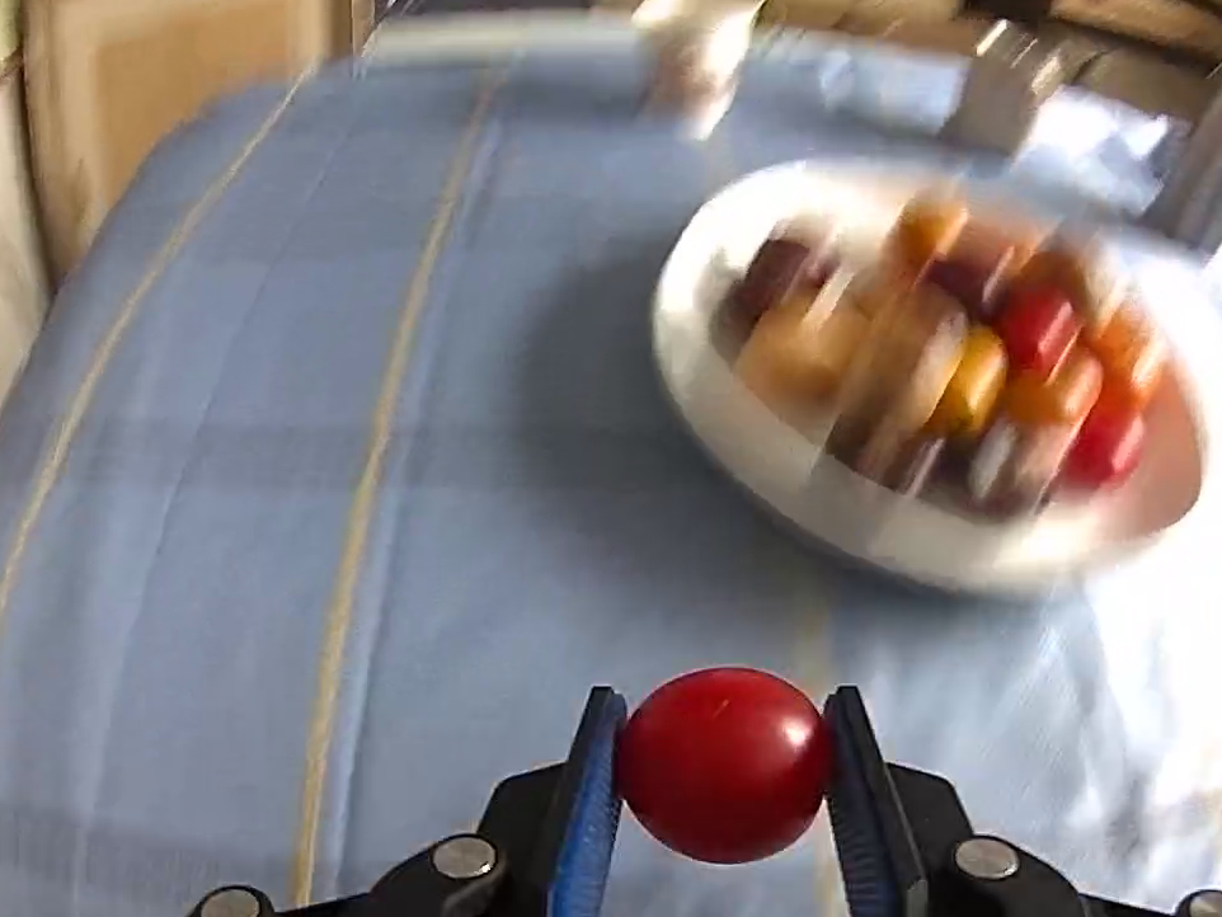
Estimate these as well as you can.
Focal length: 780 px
If you guide a person facing the camera toward the white plate at (934,545) by clock directions, with 12 straight ahead, is it closer to 9 o'clock or 3 o'clock?
(A) 3 o'clock
(B) 9 o'clock
=> (B) 9 o'clock
Tapping the white plate at (934,545) on its left edge sends it which way, away from the centre or toward the centre of the image?
(A) toward the centre
(B) away from the centre
=> (B) away from the centre
